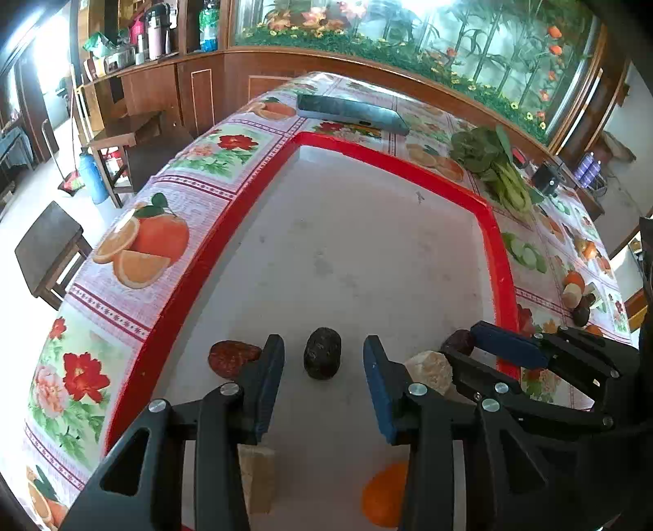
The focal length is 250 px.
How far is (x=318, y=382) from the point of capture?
0.13 m

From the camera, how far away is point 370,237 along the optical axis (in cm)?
18.7

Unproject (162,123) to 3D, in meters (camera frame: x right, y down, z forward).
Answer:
(-0.825, -0.783, 0.913)

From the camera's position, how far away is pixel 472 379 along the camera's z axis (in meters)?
0.10

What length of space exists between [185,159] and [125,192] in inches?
52.34

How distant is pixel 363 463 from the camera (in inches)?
4.13

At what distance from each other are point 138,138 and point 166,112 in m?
0.26

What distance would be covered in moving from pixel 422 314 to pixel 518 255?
17.2 cm

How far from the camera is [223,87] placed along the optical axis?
93.6 centimetres

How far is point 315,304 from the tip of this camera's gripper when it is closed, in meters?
0.03

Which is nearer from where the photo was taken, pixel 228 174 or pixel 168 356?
pixel 168 356

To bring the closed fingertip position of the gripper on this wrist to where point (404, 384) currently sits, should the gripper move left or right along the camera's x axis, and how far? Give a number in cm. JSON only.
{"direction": "right", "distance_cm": 2.9}

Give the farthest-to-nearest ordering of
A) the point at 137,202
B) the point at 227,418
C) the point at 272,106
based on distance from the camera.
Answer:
the point at 272,106 > the point at 137,202 > the point at 227,418

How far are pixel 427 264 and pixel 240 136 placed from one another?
22.7 centimetres

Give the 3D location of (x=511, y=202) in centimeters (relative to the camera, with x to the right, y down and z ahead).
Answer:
(24.9, -9.8, 25.6)

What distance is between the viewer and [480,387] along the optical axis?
9.5 cm

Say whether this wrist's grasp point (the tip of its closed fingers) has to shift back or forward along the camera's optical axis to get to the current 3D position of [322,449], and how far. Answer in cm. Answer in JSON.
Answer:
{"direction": "back", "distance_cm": 2.3}

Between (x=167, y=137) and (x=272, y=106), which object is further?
(x=167, y=137)

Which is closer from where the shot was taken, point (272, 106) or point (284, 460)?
point (284, 460)

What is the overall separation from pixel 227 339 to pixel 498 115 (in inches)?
56.87

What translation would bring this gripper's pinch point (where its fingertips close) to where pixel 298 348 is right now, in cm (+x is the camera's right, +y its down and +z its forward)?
(-1.4, 0.5, 0.4)

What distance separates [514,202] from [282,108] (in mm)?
336

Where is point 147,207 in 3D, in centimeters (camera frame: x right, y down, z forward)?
(-14.1, -5.5, 15.9)

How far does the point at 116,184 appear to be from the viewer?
3.324ft

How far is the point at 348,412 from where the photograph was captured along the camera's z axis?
4.72 inches

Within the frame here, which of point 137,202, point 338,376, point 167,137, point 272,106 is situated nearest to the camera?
point 338,376

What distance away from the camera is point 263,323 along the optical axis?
0.14 m
